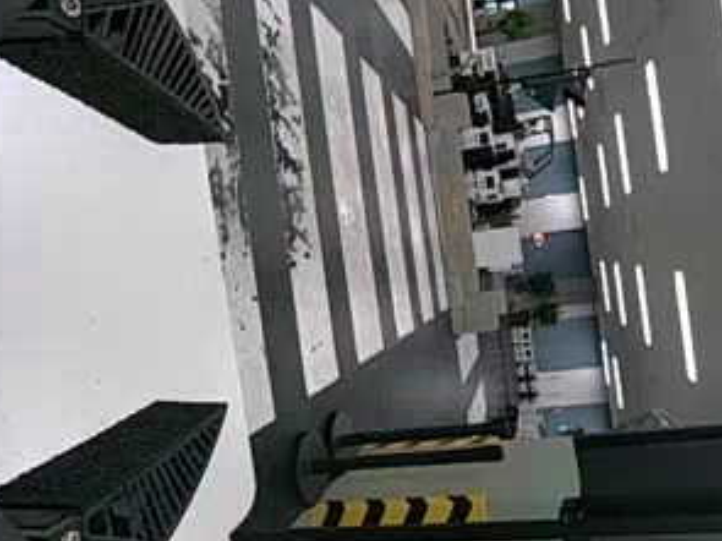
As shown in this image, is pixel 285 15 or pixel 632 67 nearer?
pixel 285 15

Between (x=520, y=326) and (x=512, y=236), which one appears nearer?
(x=512, y=236)

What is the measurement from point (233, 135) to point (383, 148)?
2375mm

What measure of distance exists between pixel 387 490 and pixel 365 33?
3595 mm

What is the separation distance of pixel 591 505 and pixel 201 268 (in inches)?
49.48

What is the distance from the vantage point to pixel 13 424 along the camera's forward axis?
0.413 meters

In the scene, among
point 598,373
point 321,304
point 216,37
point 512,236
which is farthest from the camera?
point 598,373

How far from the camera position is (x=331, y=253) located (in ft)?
10.108

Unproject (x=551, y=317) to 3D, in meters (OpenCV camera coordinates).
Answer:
(4.938, 1.203, 13.334)

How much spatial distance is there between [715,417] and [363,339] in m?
4.012

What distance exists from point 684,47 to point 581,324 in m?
9.569

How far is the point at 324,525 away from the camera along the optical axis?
235.0 centimetres

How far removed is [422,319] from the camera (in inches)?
197.21

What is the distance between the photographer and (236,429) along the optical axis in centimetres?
66.5

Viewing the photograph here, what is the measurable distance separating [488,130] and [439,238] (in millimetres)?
3468

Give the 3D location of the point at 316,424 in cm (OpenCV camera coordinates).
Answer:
(-20.7, 74.8, 260.8)

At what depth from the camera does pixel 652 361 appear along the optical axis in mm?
7626

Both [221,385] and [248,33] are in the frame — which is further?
[248,33]

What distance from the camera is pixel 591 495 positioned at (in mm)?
1381

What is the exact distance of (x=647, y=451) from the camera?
4.498ft

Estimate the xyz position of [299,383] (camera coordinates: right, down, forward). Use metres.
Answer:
(-0.277, 0.521, 2.500)

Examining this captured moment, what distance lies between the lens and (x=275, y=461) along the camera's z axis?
7.249 ft

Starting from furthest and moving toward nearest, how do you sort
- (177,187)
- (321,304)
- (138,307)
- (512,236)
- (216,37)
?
(512,236) → (321,304) → (216,37) → (177,187) → (138,307)
